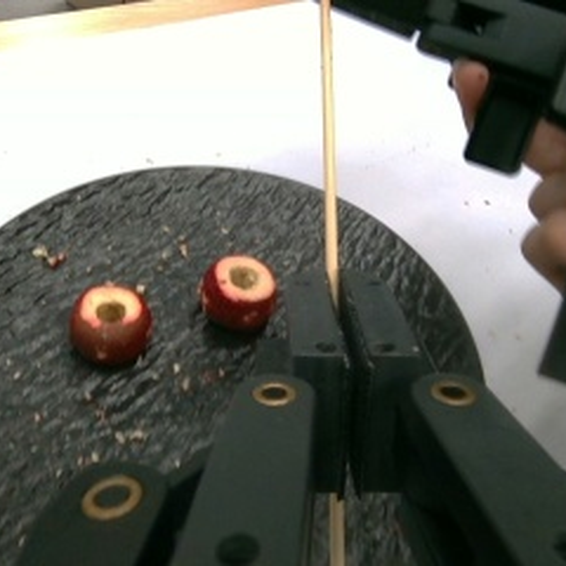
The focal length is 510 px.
- point-to-point distance the small red cored fruit at (112, 314)–the round black slate plate at (15, 413): 1.9in
- the small red cored fruit at (112, 314) - width: 1.1in
- the round black slate plate at (15, 413)/the small red cored fruit at (112, 314) farther from lens: the small red cored fruit
